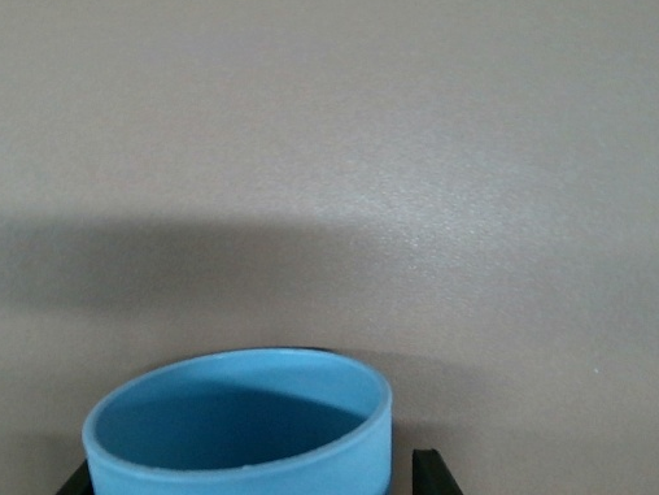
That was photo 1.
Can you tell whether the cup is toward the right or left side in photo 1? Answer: Left.
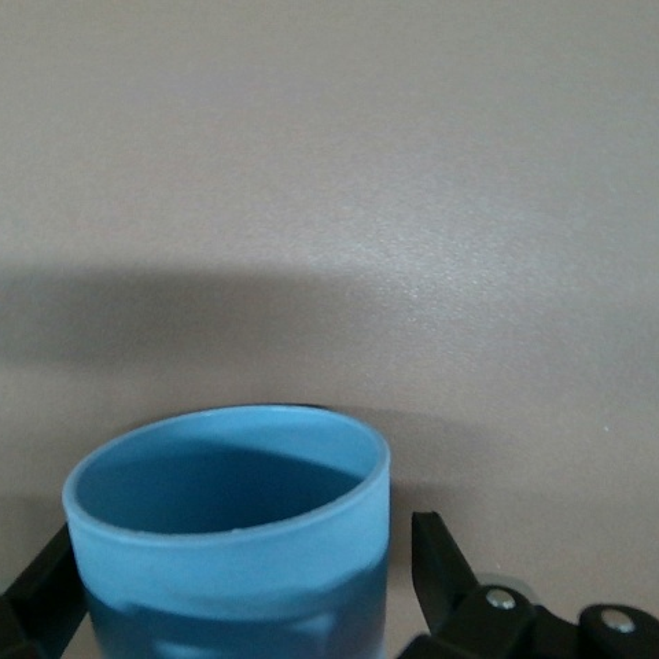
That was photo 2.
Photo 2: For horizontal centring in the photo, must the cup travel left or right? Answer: Right.
